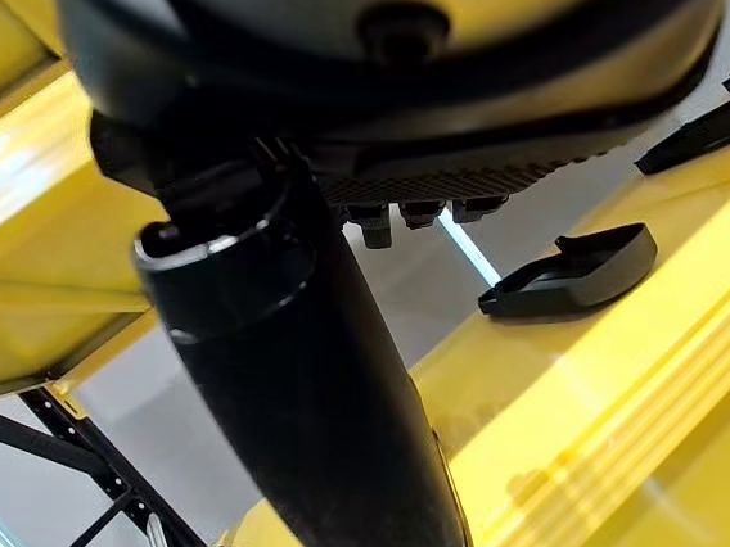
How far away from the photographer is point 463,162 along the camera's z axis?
7.5 cm

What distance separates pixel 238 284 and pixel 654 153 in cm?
88.7

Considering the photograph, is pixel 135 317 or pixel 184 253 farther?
pixel 135 317

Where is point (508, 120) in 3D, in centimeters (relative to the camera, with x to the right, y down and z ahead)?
(2.6, -2.7, 7.0)

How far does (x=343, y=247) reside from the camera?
0.243 ft

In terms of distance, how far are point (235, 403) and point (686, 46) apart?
0.11m

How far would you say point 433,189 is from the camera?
3.30 inches

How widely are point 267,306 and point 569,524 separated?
1.037 feet

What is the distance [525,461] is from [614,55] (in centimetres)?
31.1

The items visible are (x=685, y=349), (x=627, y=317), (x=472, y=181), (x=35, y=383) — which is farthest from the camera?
(x=35, y=383)

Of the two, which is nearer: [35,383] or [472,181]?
[472,181]

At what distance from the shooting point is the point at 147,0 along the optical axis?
50mm

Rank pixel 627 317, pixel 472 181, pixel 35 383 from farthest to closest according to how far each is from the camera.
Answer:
pixel 35 383, pixel 627 317, pixel 472 181

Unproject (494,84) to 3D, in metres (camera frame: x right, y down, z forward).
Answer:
(0.021, -0.031, 0.065)

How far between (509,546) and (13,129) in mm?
426

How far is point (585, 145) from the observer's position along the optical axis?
0.258ft

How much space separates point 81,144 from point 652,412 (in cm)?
44.1

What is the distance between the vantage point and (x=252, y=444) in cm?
7.3

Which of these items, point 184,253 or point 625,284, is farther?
point 625,284

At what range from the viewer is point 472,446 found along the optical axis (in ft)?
1.21

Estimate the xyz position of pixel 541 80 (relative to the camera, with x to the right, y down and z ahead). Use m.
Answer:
(0.029, -0.031, 0.064)

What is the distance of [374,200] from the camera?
0.09 meters

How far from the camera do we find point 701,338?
298 mm
